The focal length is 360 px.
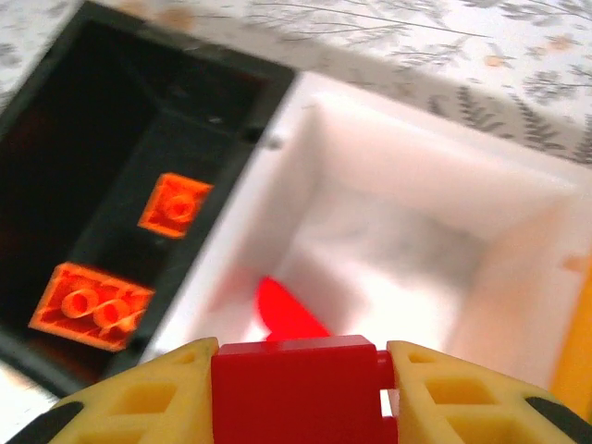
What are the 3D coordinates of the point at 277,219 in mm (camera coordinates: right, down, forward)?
(-9, -1, 159)

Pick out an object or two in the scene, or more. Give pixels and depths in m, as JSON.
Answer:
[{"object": "red brick", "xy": [294, 388], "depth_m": 0.078}, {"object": "white bin", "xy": [388, 157], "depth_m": 0.158}, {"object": "black bin", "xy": [185, 129], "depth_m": 0.236}]

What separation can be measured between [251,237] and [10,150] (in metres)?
0.123

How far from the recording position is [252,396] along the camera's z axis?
0.255 feet

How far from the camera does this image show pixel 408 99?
0.226 metres

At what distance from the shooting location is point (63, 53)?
16.8 cm

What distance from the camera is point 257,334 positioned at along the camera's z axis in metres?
0.191

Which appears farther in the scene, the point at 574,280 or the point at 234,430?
the point at 574,280

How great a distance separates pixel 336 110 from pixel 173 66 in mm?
90

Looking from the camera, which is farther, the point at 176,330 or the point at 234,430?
the point at 176,330

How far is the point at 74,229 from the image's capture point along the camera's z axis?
0.715ft

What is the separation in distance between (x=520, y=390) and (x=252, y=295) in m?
0.122

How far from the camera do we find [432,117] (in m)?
0.135

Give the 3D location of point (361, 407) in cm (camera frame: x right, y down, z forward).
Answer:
(1.4, 4.0, 7.8)

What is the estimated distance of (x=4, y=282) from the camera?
0.188 metres

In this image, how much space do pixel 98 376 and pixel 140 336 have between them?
6.5 centimetres

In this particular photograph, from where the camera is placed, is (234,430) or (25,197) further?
(25,197)

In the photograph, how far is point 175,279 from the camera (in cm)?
13.0
